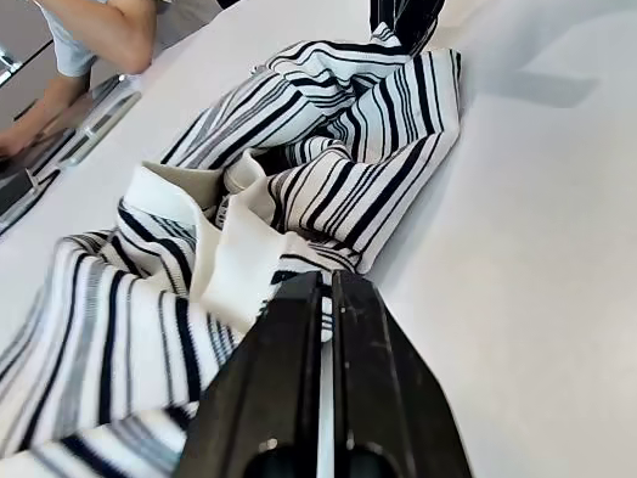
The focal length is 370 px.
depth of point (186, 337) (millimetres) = 137
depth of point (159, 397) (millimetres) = 129
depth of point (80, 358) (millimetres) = 160
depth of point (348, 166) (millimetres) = 161
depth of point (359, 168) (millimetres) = 160
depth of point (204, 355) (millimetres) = 131
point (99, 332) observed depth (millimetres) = 162
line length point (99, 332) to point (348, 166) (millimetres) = 129
